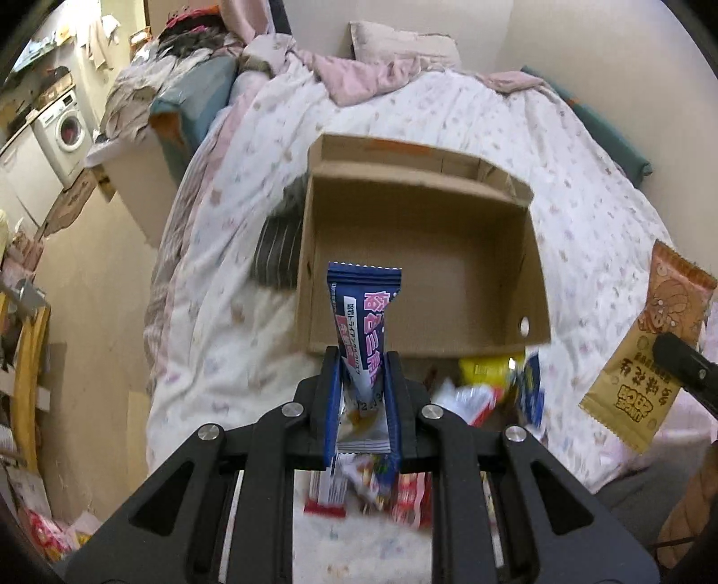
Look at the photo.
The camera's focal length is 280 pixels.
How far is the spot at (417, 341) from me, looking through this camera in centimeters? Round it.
34 centimetres.
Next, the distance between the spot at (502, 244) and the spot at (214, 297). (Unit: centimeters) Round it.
42 centimetres.
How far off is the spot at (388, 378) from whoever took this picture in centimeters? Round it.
10 centimetres.
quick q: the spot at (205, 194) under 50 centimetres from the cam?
Yes.
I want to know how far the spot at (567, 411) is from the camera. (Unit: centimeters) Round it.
28 centimetres.
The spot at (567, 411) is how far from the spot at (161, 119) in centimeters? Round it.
77 centimetres.
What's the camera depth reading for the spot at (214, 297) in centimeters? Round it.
34 centimetres.
